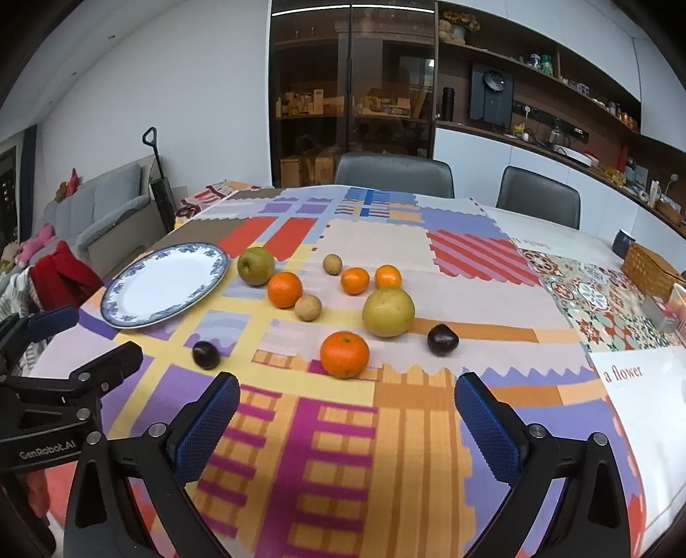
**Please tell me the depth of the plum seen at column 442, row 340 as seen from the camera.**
about 22.9 cm

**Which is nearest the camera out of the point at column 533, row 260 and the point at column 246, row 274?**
the point at column 246, row 274

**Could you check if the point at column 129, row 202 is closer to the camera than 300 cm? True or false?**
true

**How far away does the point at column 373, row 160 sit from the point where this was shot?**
about 72.8 cm

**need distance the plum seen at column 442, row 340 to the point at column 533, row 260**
about 34.8 cm

